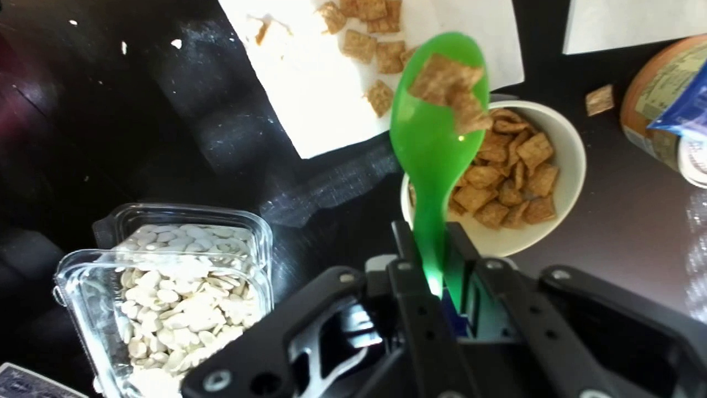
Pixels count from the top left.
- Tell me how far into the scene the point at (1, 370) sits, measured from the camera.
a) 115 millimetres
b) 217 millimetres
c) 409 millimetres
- c
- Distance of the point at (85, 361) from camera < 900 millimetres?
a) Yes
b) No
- a
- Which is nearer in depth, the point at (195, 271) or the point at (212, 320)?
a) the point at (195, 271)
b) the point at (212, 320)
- a
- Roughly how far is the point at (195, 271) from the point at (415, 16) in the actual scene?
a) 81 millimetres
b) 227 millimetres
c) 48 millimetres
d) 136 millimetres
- b
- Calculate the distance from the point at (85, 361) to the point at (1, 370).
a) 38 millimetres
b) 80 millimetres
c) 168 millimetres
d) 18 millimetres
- b
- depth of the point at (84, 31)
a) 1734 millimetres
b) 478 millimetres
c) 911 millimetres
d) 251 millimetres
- d
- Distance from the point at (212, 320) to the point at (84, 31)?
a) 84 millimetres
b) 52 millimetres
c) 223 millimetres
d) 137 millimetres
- c
